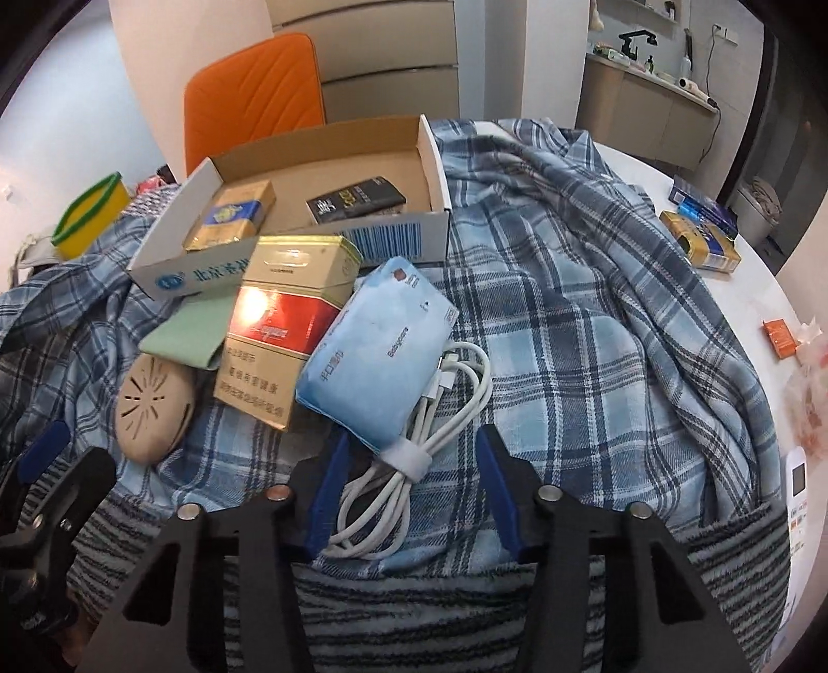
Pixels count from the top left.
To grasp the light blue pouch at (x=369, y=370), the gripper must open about 1.8 inches.
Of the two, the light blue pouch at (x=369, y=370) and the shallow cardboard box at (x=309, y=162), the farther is the shallow cardboard box.
